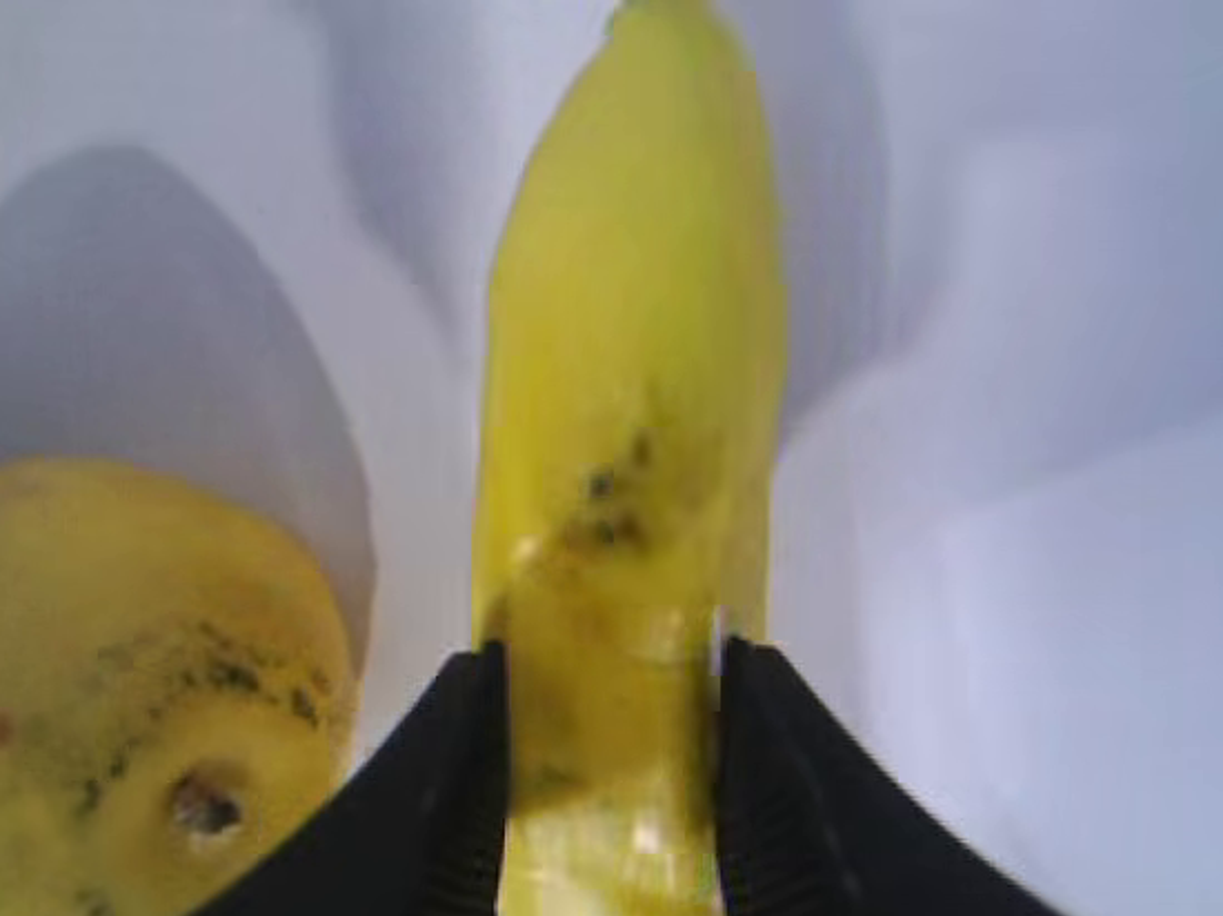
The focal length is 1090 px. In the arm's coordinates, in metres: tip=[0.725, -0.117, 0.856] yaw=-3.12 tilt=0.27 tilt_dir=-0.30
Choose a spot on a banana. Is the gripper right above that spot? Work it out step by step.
Banana: at (625, 512)
Going straight down, the gripper lands at: (608, 722)
Gap right in the picture ~ 0.003 m
Gap up in the picture ~ 0.026 m
Picture right, in the arm's axes = (cos(yaw), sin(yaw)) = (cos(-3.12), sin(-3.12)) = (-1.000, -0.022)
Picture up, in the arm's axes = (-sin(yaw), cos(yaw)) = (0.022, -1.000)
Move = gap right * picture right + gap up * picture up = 0.003 * (-1.000, -0.022) + 0.026 * (0.022, -1.000) = (-0.002, -0.026) m
Target = tip + move = (0.725, -0.117) + (-0.002, -0.026) = (0.723, -0.143) m
Distance to move = sqrt((-0.002)**2 + (-0.026)**2) = 0.026 m
Lined up (within 0.02 m)? 0.026 >= 0.02, so no
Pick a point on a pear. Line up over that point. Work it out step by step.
Pear: at (105, 732)
Going straight down, the gripper lands at: (608, 722)
Gap right in the picture ~ -0.053 m
Gap up in the picture ~ -0.001 m
Picture right, in the arm's axes = (cos(yaw), sin(yaw)) = (cos(-3.12), sin(-3.12)) = (-1.000, -0.022)
Picture up, in the arm's axes = (-sin(yaw), cos(yaw)) = (0.022, -1.000)
Move = gap right * picture right + gap up * picture up = -0.053 * (-1.000, -0.022) + (-0.001) * (0.022, -1.000) = (0.053, 0.002) m
Target = tip + move = (0.725, -0.117) + (0.053, 0.002) = (0.778, -0.115) m
Distance to move = sqrt(0.053**2 + 0.002**2) = 0.053 m
Lined up to begin with (within 0.02 m)? 0.053 >= 0.02, so no
